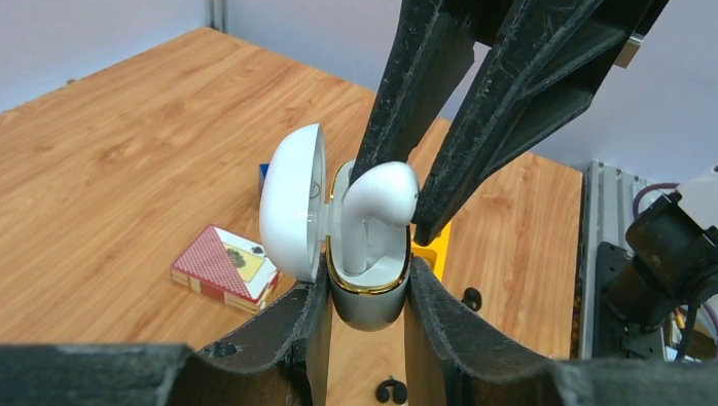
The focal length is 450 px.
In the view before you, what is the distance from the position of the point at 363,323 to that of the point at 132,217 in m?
0.42

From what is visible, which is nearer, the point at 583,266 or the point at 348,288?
the point at 348,288

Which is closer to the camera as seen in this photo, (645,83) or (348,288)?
(348,288)

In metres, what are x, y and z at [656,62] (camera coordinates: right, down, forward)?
(0.420, -0.199, 0.610)

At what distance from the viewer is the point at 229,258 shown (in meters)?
0.42

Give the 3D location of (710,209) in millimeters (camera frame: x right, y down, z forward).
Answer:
(305, 5, 371)

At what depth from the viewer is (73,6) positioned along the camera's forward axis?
1.980ft

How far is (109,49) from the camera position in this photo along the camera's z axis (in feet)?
2.22

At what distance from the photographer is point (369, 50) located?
0.78 meters

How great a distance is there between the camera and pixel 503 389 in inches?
1.67

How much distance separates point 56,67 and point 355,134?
414mm

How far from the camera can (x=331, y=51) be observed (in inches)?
32.01

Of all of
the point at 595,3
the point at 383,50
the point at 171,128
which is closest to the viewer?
the point at 595,3

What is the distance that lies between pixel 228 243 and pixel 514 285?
12.26 inches

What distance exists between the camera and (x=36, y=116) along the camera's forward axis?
56.0 cm

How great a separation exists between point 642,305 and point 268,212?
0.48 metres

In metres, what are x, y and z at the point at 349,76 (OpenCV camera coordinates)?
(-0.017, -0.233, 0.825)

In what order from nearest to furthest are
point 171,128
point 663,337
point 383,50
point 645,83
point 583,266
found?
point 663,337 < point 583,266 < point 171,128 < point 645,83 < point 383,50

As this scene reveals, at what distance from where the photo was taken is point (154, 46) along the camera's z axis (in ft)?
2.41

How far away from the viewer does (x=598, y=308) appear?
476 millimetres

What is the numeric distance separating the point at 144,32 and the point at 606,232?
75.9 centimetres

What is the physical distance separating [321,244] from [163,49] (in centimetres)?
73.2

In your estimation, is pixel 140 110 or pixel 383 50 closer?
pixel 140 110
